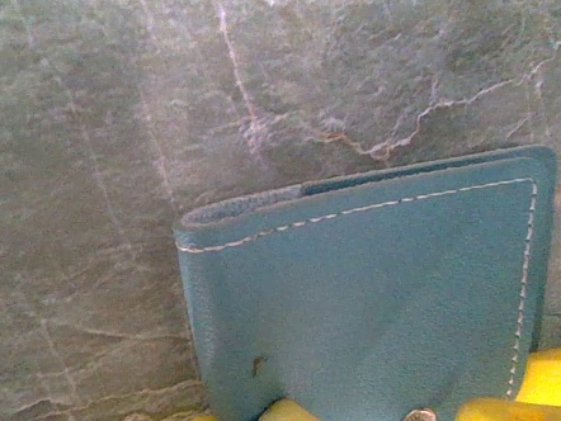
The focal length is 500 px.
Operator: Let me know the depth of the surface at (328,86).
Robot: 3.5 inches
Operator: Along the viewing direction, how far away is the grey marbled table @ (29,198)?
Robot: 2.8 inches
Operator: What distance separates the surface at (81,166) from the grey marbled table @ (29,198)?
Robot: 0.4 inches
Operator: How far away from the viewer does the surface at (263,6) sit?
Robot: 3.2 inches
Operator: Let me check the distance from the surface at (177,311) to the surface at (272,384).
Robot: 0.8 inches
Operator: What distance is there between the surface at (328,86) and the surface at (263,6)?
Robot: 0.7 inches
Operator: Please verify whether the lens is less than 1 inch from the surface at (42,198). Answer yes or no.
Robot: No
